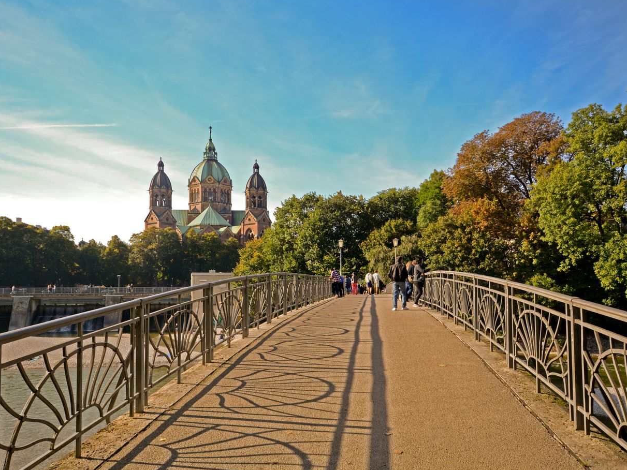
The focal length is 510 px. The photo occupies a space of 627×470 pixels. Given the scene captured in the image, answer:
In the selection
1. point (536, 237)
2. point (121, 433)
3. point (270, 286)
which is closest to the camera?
point (121, 433)

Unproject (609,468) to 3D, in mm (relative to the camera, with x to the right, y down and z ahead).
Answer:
(1962, 1551, 3328)

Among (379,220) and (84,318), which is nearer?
(84,318)

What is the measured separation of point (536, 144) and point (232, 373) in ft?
112

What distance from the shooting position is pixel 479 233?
3186cm

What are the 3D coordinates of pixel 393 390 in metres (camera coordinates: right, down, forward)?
(0.84, 1.63, 5.32)

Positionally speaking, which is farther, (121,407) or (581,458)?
(121,407)

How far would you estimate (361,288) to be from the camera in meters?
45.0

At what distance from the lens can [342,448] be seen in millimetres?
3731

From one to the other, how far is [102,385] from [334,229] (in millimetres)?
50501

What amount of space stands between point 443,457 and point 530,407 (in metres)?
1.55

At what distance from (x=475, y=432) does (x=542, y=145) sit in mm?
33231

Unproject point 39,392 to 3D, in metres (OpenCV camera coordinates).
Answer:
(-1.76, 1.01, 3.28)

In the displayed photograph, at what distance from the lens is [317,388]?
538 centimetres

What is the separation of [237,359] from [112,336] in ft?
9.53

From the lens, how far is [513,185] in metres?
36.6

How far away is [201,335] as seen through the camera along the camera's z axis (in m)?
6.57

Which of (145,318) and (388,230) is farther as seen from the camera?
(388,230)

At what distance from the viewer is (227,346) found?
26.5ft

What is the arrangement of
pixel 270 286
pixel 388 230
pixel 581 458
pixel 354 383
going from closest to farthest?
pixel 581 458
pixel 354 383
pixel 270 286
pixel 388 230

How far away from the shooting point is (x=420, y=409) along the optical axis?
4.67 metres

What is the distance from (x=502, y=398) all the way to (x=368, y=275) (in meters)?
28.4

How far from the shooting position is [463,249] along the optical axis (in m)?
32.5
